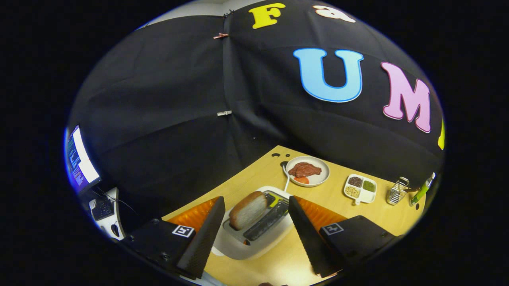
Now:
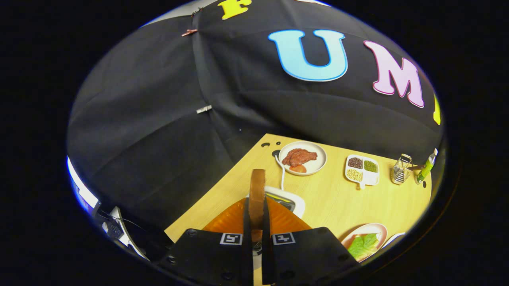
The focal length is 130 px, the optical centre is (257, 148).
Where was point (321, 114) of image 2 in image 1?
[331, 133]
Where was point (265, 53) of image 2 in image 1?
[288, 68]
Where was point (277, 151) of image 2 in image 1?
[286, 162]
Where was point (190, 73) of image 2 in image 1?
[217, 77]
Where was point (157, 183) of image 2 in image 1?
[165, 174]
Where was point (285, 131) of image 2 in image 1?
[295, 145]
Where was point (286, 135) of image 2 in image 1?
[296, 149]
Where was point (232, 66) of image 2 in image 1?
[257, 77]
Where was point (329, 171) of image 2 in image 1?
[329, 185]
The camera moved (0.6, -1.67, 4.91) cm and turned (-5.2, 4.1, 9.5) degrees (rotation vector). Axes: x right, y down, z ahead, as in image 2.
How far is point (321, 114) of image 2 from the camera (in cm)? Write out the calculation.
Match in image 1: (331, 133)
Lens distortion: too large to triangulate
Estimated depth ≈ 55.8 cm
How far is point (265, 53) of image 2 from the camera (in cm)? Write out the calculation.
Match in image 1: (288, 68)
Lens distortion: too large to triangulate
Estimated depth ≈ 45.6 cm
